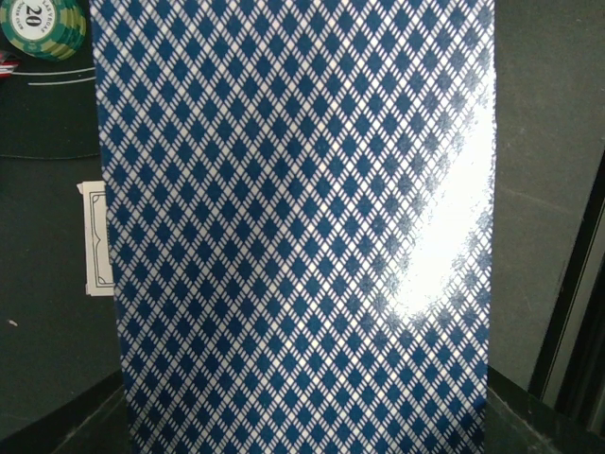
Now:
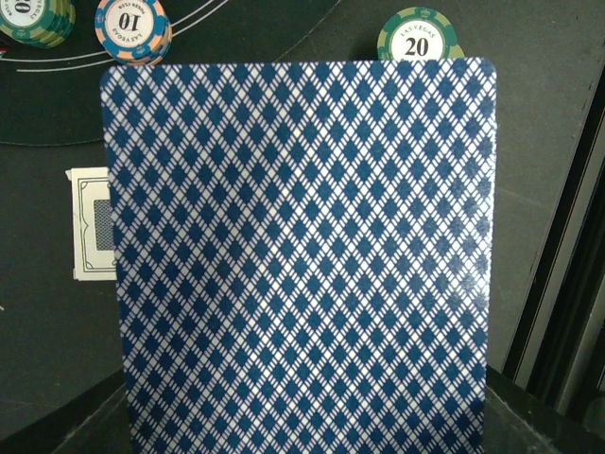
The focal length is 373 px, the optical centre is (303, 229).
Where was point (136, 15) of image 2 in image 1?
hidden
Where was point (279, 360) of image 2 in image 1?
moved
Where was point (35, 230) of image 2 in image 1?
[47, 244]
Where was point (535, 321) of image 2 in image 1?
[564, 333]
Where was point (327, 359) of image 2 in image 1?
moved
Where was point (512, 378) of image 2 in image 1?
[541, 393]
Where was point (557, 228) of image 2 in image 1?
[586, 235]
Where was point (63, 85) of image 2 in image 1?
[74, 97]
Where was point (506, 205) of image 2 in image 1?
[531, 213]
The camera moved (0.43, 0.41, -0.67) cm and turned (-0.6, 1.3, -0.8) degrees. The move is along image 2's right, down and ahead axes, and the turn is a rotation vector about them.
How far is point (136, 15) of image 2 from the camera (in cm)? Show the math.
Match in image 1: hidden, so can't triangulate
Estimated depth ≈ 20.4 cm
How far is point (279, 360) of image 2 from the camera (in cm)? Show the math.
Match in image 1: it moved, so can't triangulate
Estimated depth ≈ 6.5 cm
